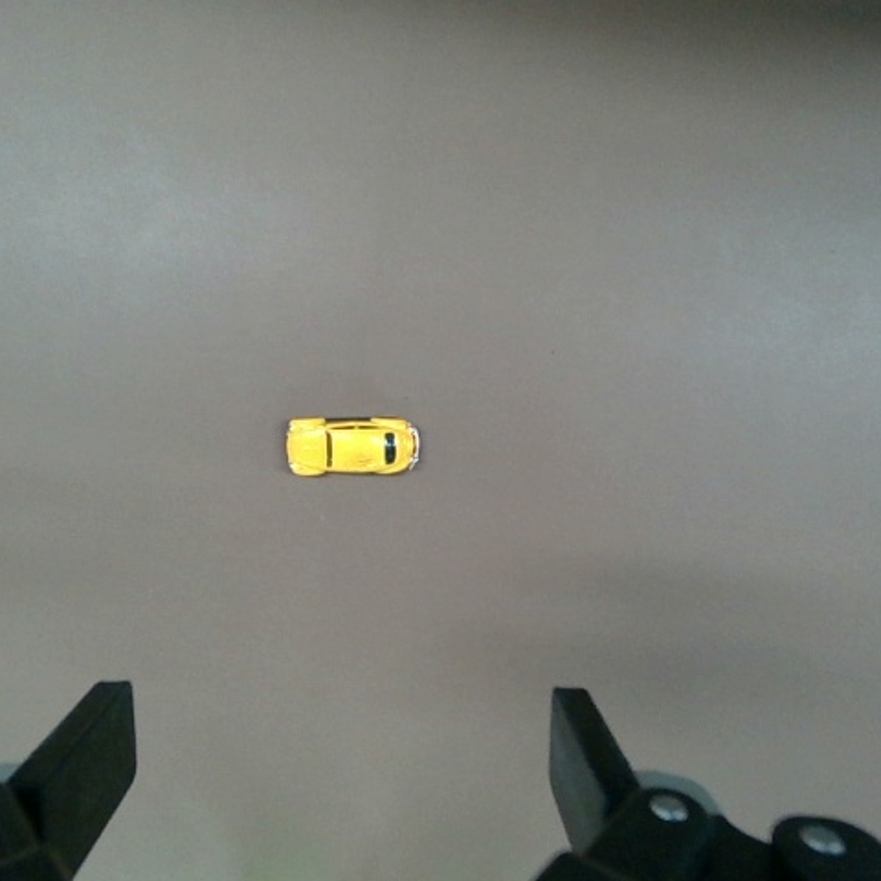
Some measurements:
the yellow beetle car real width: 4.3 cm
